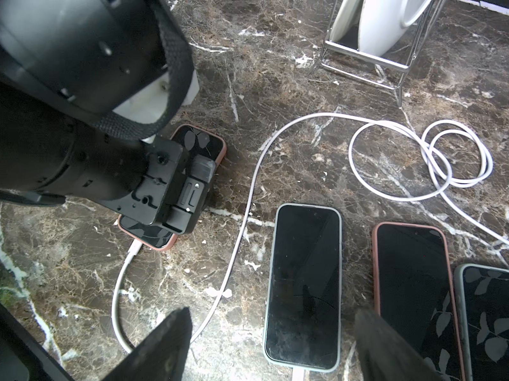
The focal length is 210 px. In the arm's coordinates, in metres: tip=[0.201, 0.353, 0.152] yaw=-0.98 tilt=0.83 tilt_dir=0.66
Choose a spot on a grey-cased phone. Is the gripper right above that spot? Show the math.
Grey-cased phone: at (303, 263)
Where the gripper would land: (280, 298)
Offset right in the image ≈ 0.025 m
Offset up in the image ≈ 0.032 m
Image right, in the arm's axes = (cos(yaw), sin(yaw)) = (cos(-0.98), sin(-0.98)) = (0.557, -0.830)
Image up, in the arm's axes = (-sin(yaw), cos(yaw)) = (0.830, 0.557)
Move = offset right * image right + offset up * image up = 0.025 * (0.557, -0.830) + 0.032 * (0.830, 0.557) = (0.040, -0.003) m
New position = tip + move = (0.201, 0.353) + (0.040, -0.003) = (0.241, 0.350) m
Length of the move = sqrt(0.040^2 + (-0.003)^2) = 0.040 m
Lined up (within 0.02 m)? 0.040 >= 0.02, so no
